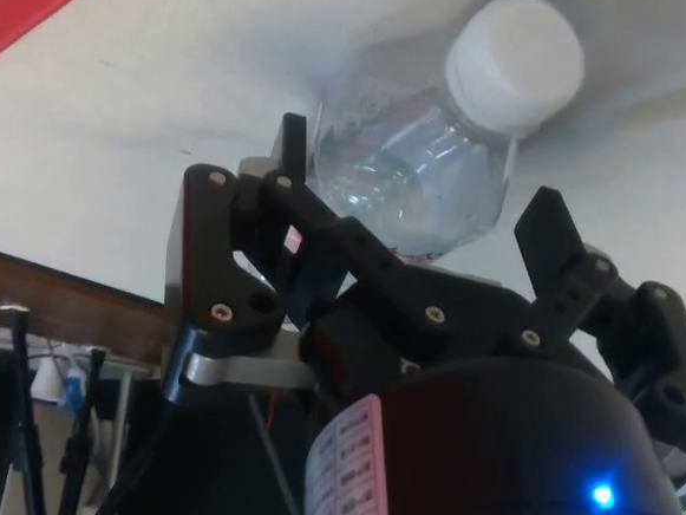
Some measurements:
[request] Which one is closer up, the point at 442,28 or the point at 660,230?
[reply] the point at 442,28
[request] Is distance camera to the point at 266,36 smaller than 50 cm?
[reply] yes
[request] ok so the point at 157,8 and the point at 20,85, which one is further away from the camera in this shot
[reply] the point at 20,85
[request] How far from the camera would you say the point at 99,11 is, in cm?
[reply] 23.4 cm
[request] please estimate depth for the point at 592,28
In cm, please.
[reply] 21.2 cm
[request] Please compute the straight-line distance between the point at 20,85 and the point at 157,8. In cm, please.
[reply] 9.2 cm
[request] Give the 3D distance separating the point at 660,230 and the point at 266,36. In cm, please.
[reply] 21.3 cm
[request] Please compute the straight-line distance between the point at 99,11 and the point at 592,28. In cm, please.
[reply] 15.3 cm
